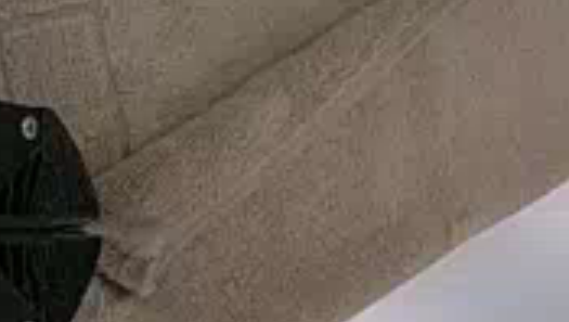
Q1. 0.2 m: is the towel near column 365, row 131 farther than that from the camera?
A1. Yes

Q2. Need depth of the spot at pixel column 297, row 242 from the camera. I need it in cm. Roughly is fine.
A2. 29 cm

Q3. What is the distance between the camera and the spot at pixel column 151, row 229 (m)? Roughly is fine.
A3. 0.24 m

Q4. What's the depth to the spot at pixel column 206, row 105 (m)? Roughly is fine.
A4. 0.26 m

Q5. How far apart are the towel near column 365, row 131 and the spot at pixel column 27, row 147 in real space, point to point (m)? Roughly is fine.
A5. 0.16 m

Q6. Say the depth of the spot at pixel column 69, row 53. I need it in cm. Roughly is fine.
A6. 23 cm

